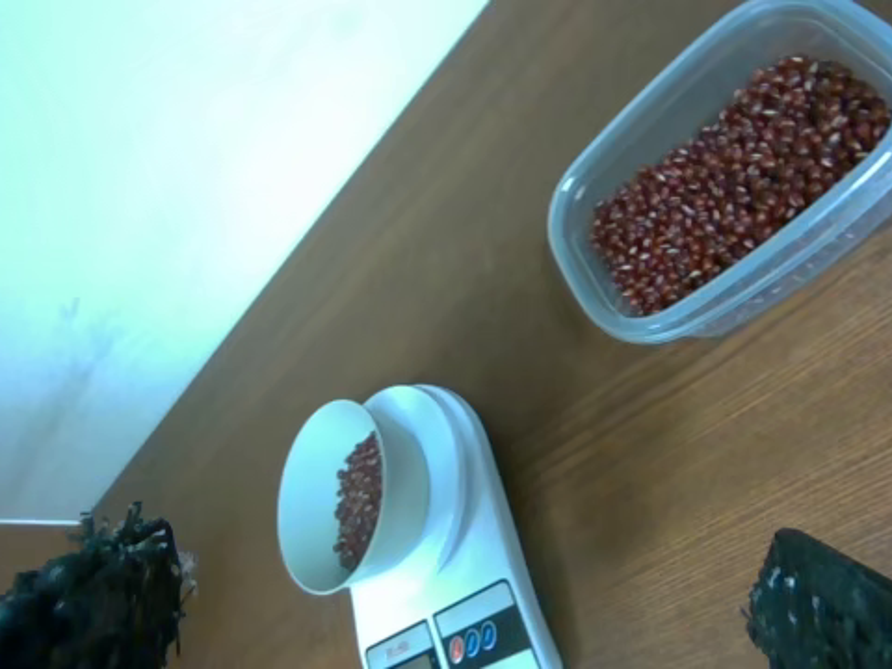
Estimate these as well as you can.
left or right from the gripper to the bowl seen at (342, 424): left
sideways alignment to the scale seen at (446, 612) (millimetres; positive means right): -19
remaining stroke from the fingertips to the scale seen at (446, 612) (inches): 7.7
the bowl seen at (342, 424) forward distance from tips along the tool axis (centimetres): 28.7
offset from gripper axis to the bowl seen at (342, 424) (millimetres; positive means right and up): [-96, -163]
